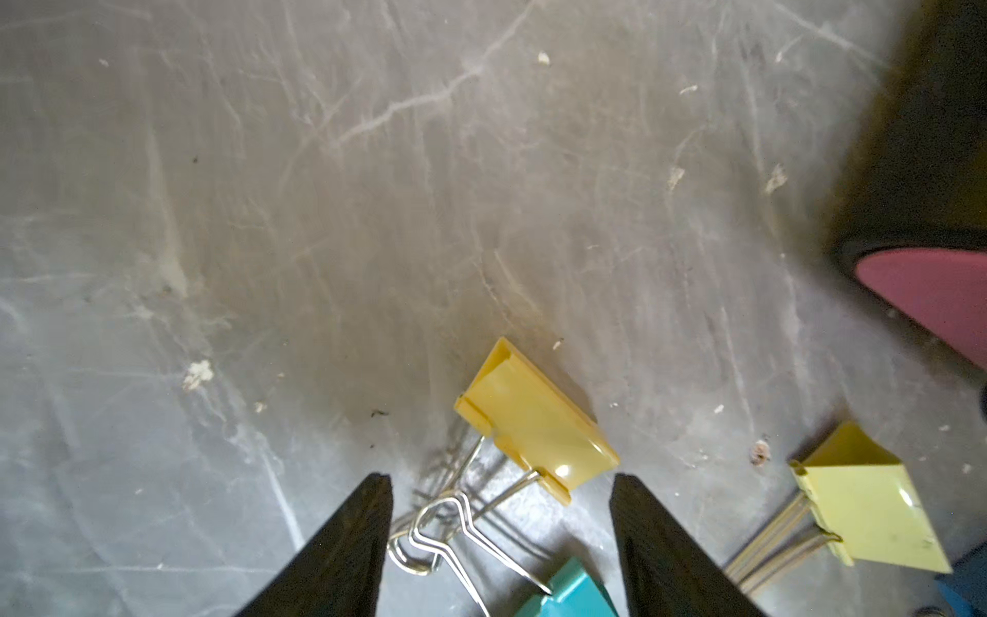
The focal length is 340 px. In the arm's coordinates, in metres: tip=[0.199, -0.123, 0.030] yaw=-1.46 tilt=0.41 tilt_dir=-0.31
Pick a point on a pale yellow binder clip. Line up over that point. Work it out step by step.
Pale yellow binder clip: pixel (858, 493)
Going straight down, the gripper lands at: (481, 440)
Offset right in the picture ≈ 0.150 m
Offset up in the picture ≈ -0.027 m
Picture right, in the arm's axes = (cos(yaw), sin(yaw)) = (cos(-1.46), sin(-1.46)) = (0.111, -0.994)
Picture up, in the arm's axes = (-sin(yaw), cos(yaw)) = (0.994, 0.111)
Move = offset right · picture right + offset up · picture up = 0.150 · (0.111, -0.994) + (-0.027) · (0.994, 0.111) = (-0.010, -0.152) m
Target = tip + move = (0.199, -0.123) + (-0.010, -0.152) = (0.189, -0.275) m
Length of the move = √((-0.010)² + (-0.152)²) = 0.152 m
Lined up to begin with (within 0.02 m)? 0.152 ≥ 0.02, so no
